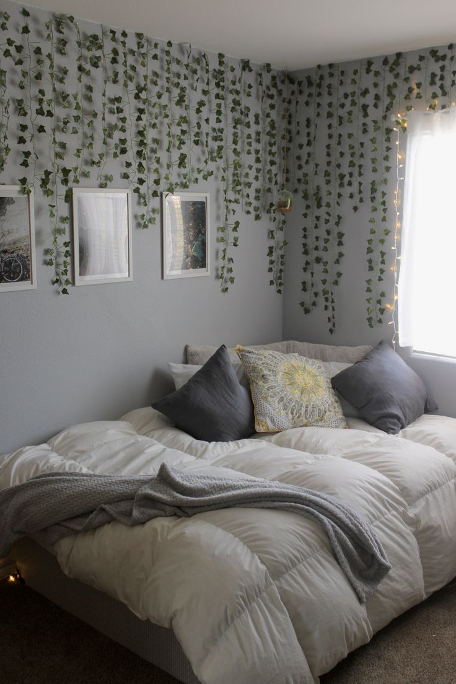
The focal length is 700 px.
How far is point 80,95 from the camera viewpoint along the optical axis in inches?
130

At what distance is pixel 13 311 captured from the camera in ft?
10.4

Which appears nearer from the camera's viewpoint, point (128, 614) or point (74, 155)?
point (128, 614)

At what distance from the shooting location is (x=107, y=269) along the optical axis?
3535 mm

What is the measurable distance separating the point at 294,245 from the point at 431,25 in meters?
1.60

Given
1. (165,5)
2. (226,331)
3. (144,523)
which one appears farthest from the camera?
(226,331)

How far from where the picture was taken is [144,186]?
3664 mm

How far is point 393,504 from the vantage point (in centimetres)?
279

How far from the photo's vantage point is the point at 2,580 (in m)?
3.12

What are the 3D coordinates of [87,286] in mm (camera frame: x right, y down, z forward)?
(-691, -273, 3461)

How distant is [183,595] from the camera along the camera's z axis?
2.19 metres

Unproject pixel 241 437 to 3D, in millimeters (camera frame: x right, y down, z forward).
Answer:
(67, 483, 3547)

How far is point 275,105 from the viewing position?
436 centimetres

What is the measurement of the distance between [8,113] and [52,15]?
1.65 feet

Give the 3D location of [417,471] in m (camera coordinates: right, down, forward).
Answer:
(0.81, 0.55, 3.01)

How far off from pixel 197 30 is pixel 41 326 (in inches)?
63.8

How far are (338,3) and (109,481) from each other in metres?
2.20

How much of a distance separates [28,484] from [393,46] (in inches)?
114

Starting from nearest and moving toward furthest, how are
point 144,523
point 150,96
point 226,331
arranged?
point 144,523 → point 150,96 → point 226,331

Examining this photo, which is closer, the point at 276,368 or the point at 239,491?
the point at 239,491

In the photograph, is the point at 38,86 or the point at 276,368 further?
the point at 276,368

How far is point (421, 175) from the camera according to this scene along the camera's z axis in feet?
12.6

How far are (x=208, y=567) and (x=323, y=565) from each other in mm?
429
